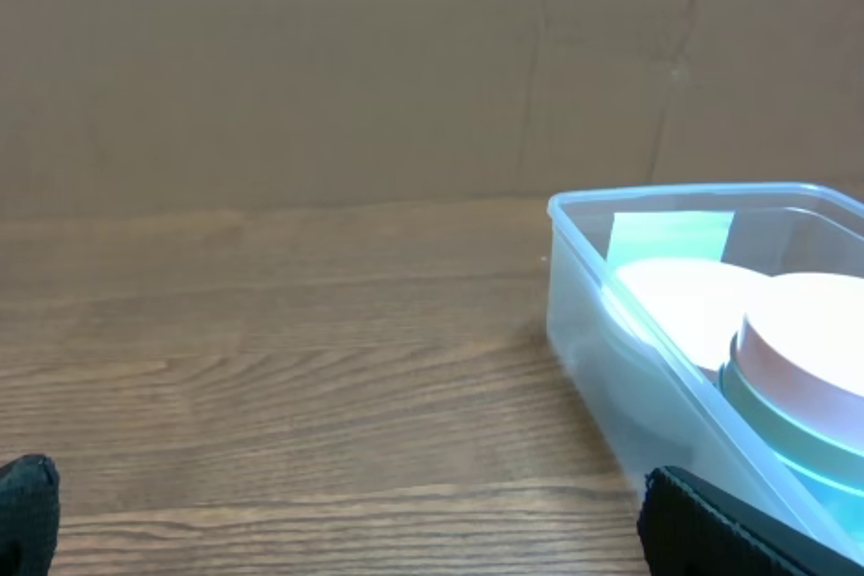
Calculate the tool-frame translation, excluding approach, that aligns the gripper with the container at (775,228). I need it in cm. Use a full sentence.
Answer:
The alignment correction needed for the container at (775,228) in the end effector's frame is 27.5 centimetres to the right and 7.0 centimetres down.
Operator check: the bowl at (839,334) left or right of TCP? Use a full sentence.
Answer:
With the gripper as reference, the bowl at (839,334) sits to the right.
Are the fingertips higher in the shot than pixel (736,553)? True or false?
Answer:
True.
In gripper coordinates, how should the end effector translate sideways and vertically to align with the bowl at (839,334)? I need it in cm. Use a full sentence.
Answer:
The sideways and vertical offset from the gripper's axis to the bowl at (839,334) is 16.5 centimetres to the right and 3.4 centimetres down.
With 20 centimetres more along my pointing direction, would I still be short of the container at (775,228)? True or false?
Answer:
true
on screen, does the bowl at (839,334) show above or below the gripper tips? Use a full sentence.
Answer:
In the image, the bowl at (839,334) is above the gripper tips.
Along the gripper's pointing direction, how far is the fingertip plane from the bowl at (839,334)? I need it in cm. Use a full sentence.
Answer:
The fingertips would draw even with the bowl at (839,334) after a forward move of 10.0 centimetres.
